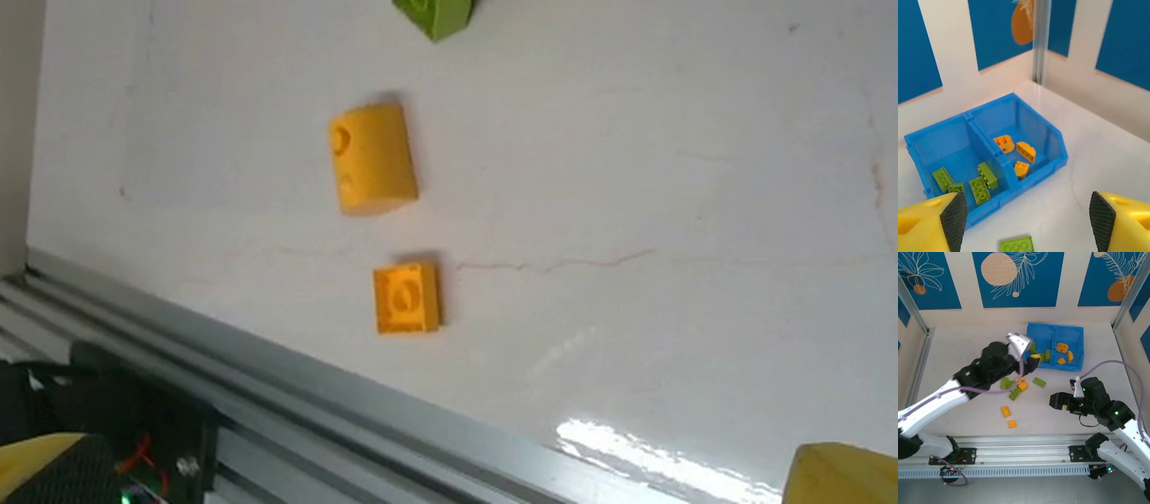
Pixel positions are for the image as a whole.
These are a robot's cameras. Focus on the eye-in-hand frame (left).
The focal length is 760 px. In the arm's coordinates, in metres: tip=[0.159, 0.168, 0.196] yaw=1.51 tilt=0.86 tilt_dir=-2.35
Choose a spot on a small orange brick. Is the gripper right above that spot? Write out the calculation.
Small orange brick: pixel (406, 295)
Where the gripper would land: (844, 336)
Offset right in the picture ≈ -0.183 m
Offset up in the picture ≈ 0.005 m
Picture right, in the arm's axes = (cos(yaw), sin(yaw)) = (cos(1.51), sin(1.51)) = (0.061, 0.998)
Picture up, in the arm's axes = (-sin(yaw), cos(yaw)) = (-0.998, 0.061)
Move = offset right × picture right + offset up × picture up = -0.183 × (0.061, 0.998) + 0.005 × (-0.998, 0.061) = (-0.016, -0.182) m
New position = tip + move = (0.159, 0.168) + (-0.016, -0.182) = (0.143, -0.014) m
Length of the move = √((-0.016)² + (-0.182)²) = 0.183 m
Lined up (within 0.02 m)? 0.183 ≥ 0.02, so no
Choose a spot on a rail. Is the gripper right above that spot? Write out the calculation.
Rail: pixel (499, 456)
Where the gripper would land: (844, 336)
Offset right in the picture ≈ -0.138 m
Offset up in the picture ≈ -0.064 m
Picture right, in the arm's axes = (cos(yaw), sin(yaw)) = (cos(1.51), sin(1.51)) = (0.061, 0.998)
Picture up, in the arm's axes = (-sin(yaw), cos(yaw)) = (-0.998, 0.061)
Move = offset right × picture right + offset up × picture up = -0.138 × (0.061, 0.998) + (-0.064) × (-0.998, 0.061) = (0.055, -0.142) m
New position = tip + move = (0.159, 0.168) + (0.055, -0.142) = (0.214, 0.026) m
Length of the move = √(0.055² + (-0.142)²) = 0.152 m
Lined up (within 0.02 m)? 0.152 ≥ 0.02, so no
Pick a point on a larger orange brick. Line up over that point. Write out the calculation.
Larger orange brick: pixel (373, 156)
Where the gripper would land: (844, 336)
Offset right in the picture ≈ -0.189 m
Offset up in the picture ≈ 0.069 m
Picture right, in the arm's axes = (cos(yaw), sin(yaw)) = (cos(1.51), sin(1.51)) = (0.061, 0.998)
Picture up, in the arm's axes = (-sin(yaw), cos(yaw)) = (-0.998, 0.061)
Move = offset right × picture right + offset up × picture up = -0.189 × (0.061, 0.998) + 0.069 × (-0.998, 0.061) = (-0.080, -0.184) m
New position = tip + move = (0.159, 0.168) + (-0.080, -0.184) = (0.079, -0.016) m
Length of the move = √((-0.080)² + (-0.184)²) = 0.201 m
Lined up before moving (within 0.02 m)? 0.201 ≥ 0.02, so no
